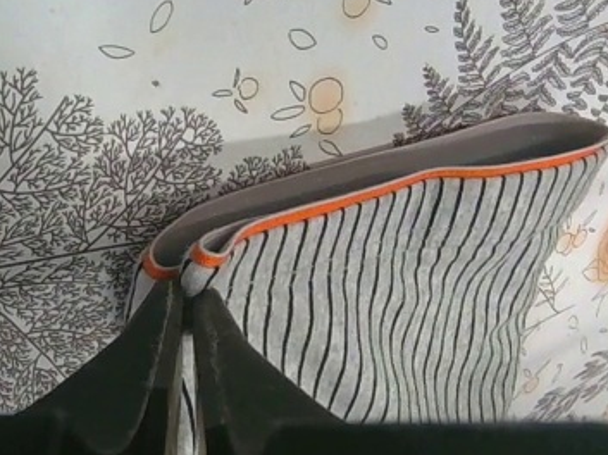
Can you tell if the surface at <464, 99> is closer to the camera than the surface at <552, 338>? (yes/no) yes
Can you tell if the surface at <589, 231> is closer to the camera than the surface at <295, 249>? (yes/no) no
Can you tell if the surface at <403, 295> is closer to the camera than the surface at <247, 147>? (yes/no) no
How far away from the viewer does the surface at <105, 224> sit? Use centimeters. 15 cm
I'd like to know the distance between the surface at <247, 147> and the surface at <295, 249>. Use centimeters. 3 cm
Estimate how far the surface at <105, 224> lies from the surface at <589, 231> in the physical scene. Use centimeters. 21 cm
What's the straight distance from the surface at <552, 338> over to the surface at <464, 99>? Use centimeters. 15 cm
